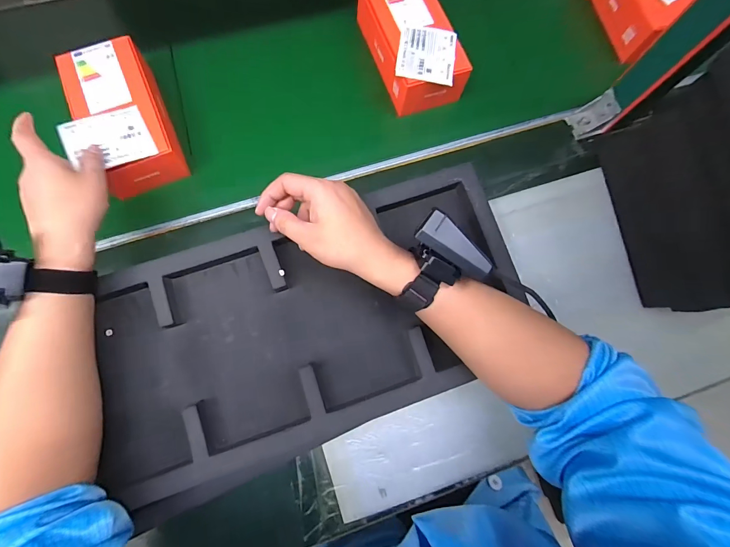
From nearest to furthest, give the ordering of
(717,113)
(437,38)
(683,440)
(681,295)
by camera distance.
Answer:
(683,440) < (717,113) < (681,295) < (437,38)

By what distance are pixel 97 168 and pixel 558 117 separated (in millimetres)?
591

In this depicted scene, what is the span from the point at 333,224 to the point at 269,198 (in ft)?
0.245

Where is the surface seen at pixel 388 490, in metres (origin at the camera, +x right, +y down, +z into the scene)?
(0.025, 0.242, 0.386)

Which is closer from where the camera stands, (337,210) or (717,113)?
(337,210)

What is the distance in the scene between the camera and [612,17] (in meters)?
0.551

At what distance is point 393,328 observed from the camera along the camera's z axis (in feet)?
1.231

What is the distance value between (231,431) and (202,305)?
0.430 feet

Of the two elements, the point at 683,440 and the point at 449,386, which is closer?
the point at 683,440

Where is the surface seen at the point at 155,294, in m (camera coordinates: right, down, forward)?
(-0.211, 0.021, 0.338)

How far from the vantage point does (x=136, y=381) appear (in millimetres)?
345

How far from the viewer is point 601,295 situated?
20.16 inches

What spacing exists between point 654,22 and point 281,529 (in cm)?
82.3

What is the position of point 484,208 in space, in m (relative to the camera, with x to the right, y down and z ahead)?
(0.131, -0.071, 0.379)

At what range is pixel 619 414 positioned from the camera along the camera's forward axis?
0.879 ft

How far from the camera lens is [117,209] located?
1.384 feet

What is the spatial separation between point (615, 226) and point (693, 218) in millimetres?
120

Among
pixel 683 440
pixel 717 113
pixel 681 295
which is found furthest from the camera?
pixel 681 295

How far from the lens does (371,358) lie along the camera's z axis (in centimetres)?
37.5

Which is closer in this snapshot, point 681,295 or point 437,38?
point 681,295

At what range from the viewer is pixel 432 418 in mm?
404

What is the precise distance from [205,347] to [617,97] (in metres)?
0.604

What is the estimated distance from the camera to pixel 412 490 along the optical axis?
389mm
